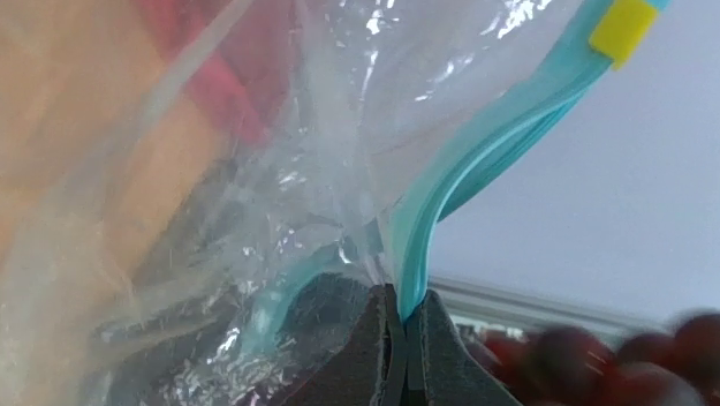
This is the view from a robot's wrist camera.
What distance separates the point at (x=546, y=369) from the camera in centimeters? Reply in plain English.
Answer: Roughly 17.2 centimeters from the viewpoint.
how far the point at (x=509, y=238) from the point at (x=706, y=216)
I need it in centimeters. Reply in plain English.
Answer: They're about 21.0 centimeters apart.
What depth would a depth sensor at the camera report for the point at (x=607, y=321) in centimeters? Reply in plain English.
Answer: It's roughly 88.4 centimeters from the lens.
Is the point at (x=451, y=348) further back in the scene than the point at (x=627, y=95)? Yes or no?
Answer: No.
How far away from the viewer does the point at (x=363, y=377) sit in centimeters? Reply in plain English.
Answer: Maybe 9.6 centimeters.
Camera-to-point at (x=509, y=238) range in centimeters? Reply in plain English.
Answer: Approximately 83.9 centimeters.
